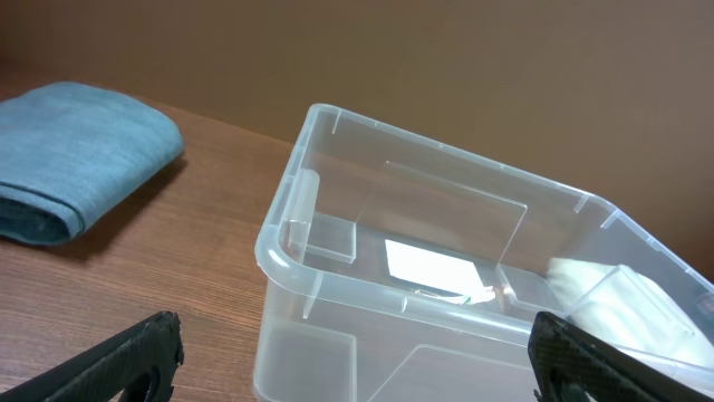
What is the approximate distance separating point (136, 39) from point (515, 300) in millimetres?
642

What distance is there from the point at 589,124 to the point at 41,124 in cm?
73.5

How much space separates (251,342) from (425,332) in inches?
5.94

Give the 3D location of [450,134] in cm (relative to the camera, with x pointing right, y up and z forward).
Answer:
(15.3, 11.3, 60.5)

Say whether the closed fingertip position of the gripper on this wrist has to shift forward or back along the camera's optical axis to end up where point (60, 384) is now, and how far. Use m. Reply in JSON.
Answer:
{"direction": "back", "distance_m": 0.036}

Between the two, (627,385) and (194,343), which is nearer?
(627,385)

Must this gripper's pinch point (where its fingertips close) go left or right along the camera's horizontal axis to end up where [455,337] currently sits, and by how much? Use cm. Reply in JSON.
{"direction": "right", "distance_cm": 5.3}

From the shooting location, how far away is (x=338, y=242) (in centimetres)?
41.6

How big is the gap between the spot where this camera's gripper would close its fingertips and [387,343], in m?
0.116

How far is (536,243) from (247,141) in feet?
1.455

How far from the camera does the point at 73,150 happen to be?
32.7cm

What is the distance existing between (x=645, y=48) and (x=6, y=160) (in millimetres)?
773

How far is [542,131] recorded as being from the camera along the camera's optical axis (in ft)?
1.966

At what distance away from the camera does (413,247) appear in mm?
460

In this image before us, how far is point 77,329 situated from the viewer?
0.795 feet

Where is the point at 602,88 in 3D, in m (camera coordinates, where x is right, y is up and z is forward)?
(0.383, 0.177, 0.562)

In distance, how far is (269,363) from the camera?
21.7 centimetres

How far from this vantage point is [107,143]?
0.353m

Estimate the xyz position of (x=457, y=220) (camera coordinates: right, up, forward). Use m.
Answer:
(0.125, -0.023, 0.454)

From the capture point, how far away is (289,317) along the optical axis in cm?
19.1

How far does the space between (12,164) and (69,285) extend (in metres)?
0.112

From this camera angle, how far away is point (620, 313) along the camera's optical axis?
0.366m

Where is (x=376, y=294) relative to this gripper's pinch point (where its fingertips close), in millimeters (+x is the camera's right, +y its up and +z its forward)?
(9, -9, 72)

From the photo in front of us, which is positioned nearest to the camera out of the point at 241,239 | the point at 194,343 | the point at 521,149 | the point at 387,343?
the point at 387,343

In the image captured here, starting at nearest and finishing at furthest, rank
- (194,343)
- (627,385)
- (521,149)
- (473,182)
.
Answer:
1. (627,385)
2. (194,343)
3. (473,182)
4. (521,149)

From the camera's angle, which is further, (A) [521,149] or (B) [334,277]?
(A) [521,149]
